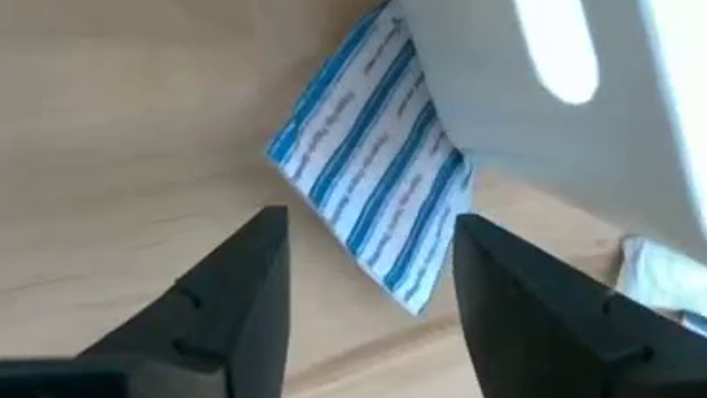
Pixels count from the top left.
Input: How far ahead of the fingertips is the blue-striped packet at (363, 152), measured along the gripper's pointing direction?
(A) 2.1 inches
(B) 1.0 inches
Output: A
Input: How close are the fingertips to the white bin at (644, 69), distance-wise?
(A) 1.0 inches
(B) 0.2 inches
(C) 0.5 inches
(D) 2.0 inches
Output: D
